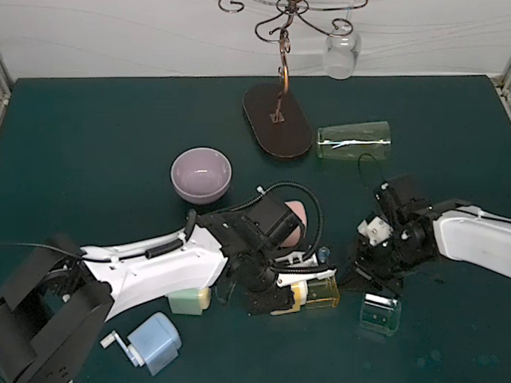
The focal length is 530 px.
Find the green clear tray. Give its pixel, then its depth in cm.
(379, 313), 89.6 cm
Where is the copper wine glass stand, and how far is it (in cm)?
(275, 111), 113.5 cm
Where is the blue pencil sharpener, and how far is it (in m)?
(154, 345), 0.781 m
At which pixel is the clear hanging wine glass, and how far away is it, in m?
(344, 50), 1.013 m
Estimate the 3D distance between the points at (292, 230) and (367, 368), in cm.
29.2
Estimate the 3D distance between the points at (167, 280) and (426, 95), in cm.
87.3
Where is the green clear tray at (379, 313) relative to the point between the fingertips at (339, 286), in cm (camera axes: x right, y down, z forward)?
6.6, 4.2, -1.2
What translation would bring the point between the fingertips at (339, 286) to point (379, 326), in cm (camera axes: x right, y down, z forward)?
6.1, 5.7, -3.3
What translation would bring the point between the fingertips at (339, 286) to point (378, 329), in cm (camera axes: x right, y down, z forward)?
5.9, 6.2, -3.3
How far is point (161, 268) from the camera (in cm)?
54.0
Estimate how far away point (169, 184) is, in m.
0.997
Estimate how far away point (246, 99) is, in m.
1.186
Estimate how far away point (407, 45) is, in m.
1.179
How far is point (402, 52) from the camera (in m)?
1.191
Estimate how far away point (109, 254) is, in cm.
51.8
